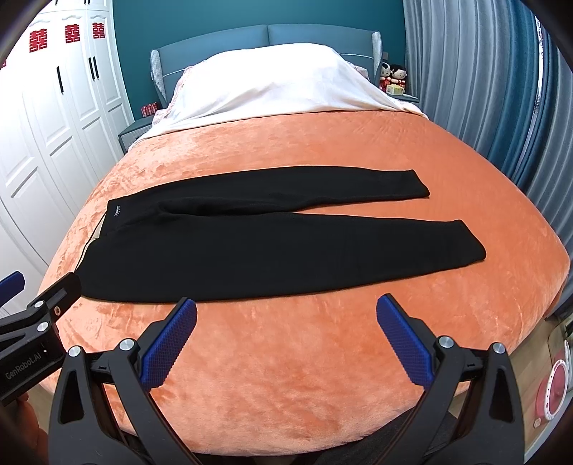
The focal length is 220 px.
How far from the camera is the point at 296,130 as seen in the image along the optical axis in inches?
30.40

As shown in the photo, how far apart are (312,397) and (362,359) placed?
0.077 m

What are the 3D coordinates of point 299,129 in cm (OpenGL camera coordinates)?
(5.8, 39.7, -78.2)

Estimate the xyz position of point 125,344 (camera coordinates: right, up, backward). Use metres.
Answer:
(-0.063, -0.044, -0.062)

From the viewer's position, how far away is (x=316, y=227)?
0.390 metres

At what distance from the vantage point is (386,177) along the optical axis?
1.653 ft

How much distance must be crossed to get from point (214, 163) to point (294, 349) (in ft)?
1.869

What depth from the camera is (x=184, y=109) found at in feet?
3.348

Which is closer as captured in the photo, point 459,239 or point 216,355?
point 216,355

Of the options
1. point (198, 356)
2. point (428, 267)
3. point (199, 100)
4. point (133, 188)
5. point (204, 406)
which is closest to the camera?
point (204, 406)

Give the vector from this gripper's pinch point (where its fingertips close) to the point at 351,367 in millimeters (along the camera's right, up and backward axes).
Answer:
(80, -127, -95)

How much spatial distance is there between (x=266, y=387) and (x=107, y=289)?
0.336 metres

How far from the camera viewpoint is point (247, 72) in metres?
0.903

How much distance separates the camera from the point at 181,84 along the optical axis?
3.594 feet

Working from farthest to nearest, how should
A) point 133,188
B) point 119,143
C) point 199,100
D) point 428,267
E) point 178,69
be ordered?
point 119,143, point 178,69, point 199,100, point 133,188, point 428,267

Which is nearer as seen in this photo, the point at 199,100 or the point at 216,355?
the point at 216,355

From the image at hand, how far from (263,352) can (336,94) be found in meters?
1.125

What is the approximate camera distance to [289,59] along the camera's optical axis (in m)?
0.881

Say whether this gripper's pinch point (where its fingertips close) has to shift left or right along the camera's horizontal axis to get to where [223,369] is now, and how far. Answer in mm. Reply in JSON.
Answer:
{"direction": "left", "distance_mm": 79}

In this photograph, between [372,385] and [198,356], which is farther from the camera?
[198,356]

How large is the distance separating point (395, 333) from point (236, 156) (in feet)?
2.171

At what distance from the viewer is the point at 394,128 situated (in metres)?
0.795

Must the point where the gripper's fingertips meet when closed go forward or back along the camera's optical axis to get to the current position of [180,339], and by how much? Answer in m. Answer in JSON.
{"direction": "back", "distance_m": 0.041}

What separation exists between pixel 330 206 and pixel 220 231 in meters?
0.222

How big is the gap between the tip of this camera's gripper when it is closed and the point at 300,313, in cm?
17.3

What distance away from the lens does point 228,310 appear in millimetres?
295

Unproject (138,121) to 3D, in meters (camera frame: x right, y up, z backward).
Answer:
(-1.367, 1.036, -1.526)
